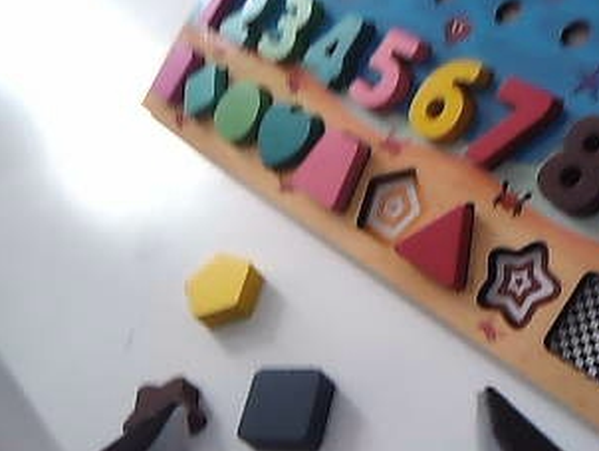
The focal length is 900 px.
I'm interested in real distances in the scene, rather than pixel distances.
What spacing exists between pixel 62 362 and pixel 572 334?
0.798ft

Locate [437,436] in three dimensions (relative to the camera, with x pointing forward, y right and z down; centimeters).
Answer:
(32.1, 5.0, 7.6)

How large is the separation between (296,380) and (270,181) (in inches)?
4.42

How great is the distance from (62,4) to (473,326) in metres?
0.405

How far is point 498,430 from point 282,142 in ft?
1.068

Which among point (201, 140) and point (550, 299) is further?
point (201, 140)

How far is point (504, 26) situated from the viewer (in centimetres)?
36.6

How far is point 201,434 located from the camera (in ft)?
1.223

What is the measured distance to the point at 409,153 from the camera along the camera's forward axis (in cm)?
37.7

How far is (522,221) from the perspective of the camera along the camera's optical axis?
331 mm

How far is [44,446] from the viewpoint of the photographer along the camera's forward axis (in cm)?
43.3

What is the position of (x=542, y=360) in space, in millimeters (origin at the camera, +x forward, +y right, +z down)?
(309, 85, 47)

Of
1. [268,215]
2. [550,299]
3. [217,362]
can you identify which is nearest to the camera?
[550,299]

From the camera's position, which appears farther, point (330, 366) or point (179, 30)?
point (179, 30)

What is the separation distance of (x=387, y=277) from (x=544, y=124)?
8.7 centimetres

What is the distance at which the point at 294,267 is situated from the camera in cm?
39.9

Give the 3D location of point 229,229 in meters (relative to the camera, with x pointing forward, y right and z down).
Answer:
(0.432, -0.033, 0.002)

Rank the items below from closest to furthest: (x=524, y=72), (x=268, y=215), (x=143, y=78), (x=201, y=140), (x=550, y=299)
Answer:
(x=550, y=299)
(x=524, y=72)
(x=268, y=215)
(x=201, y=140)
(x=143, y=78)

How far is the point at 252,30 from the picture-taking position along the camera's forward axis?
1.539 feet

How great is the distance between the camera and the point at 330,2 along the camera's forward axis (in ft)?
1.449

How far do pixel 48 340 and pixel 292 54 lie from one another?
0.181 meters

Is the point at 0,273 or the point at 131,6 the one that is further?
the point at 131,6

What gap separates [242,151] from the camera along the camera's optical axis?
17.65 inches
